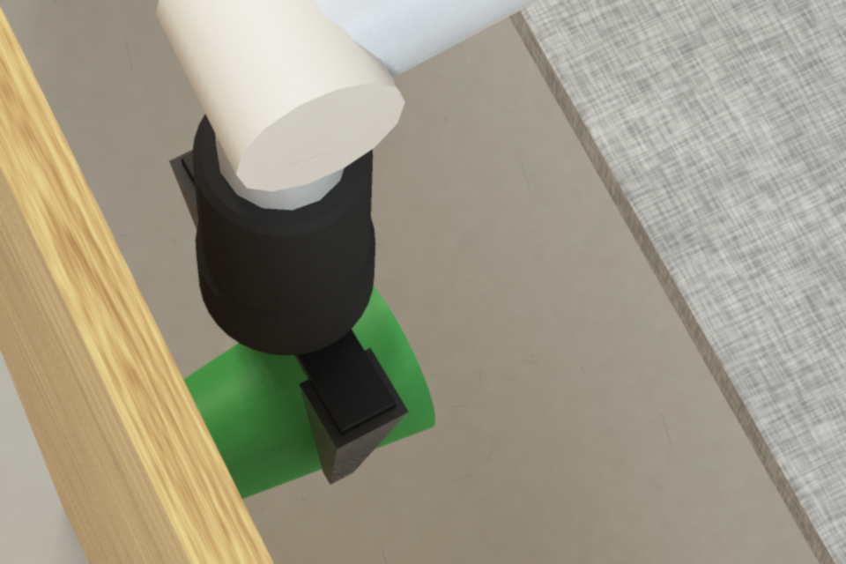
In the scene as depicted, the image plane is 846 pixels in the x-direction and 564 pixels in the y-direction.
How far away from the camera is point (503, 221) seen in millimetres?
2245

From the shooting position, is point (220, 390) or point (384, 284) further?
point (384, 284)

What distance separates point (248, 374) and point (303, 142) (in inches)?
11.46

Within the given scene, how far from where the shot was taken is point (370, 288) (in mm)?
1109

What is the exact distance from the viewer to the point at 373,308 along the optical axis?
1.223 m

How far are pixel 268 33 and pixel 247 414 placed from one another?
31.6 cm

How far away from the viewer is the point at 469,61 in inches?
90.49

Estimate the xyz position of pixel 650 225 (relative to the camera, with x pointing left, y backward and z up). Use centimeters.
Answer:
(-10.9, -139.3, 2.7)

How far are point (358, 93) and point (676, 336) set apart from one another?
129.9cm

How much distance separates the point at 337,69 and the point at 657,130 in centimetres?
50.9

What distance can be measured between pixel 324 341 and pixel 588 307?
1.124 metres

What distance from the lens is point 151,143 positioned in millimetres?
2274

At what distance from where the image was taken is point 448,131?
2275 millimetres

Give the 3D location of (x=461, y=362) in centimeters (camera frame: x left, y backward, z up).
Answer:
(-2.9, -220.0, -6.1)

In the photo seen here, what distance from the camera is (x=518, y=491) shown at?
2.160 m

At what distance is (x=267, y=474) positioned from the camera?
1222 mm

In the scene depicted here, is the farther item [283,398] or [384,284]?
[384,284]

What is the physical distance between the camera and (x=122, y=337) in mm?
811

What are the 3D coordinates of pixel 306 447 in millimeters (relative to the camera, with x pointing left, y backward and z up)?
(49, -1220, -69)

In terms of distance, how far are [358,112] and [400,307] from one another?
50.41 inches

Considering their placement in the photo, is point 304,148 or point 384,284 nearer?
point 304,148

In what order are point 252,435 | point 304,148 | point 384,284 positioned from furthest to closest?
1. point 384,284
2. point 252,435
3. point 304,148

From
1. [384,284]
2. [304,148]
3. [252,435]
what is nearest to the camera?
[304,148]
